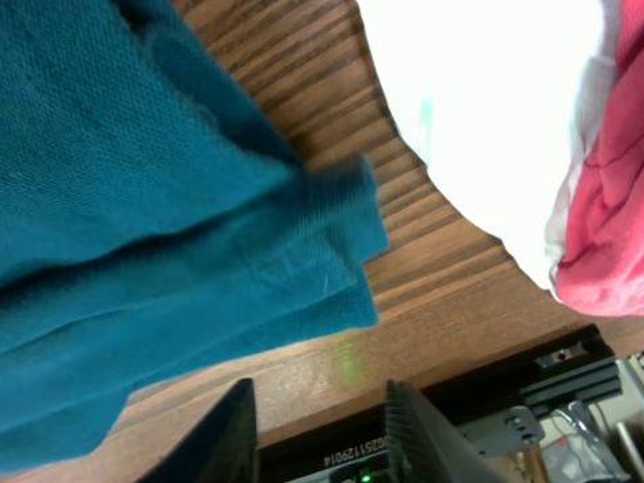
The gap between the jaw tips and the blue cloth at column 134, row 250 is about 7.4 cm.
